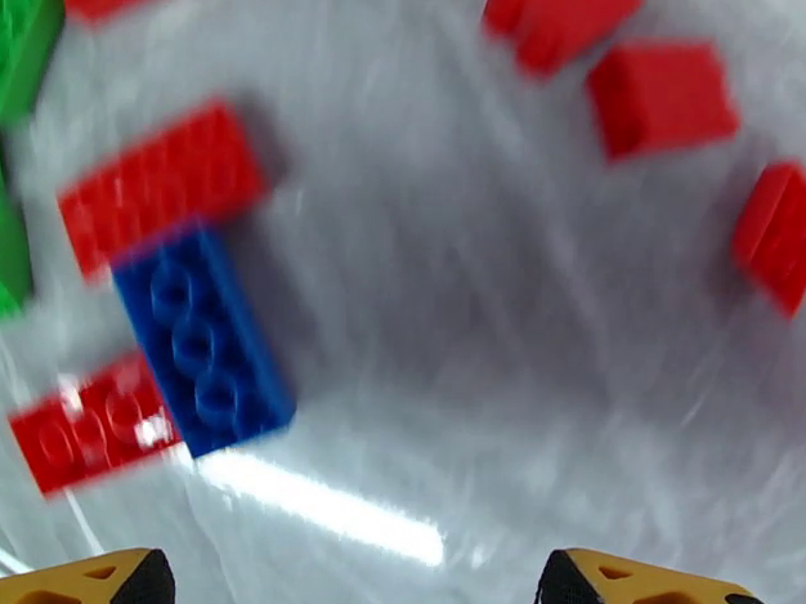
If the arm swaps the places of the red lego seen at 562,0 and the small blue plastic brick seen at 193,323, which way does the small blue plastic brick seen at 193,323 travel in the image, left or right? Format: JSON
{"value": "right"}

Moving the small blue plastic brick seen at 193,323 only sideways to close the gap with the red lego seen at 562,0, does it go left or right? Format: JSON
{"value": "right"}

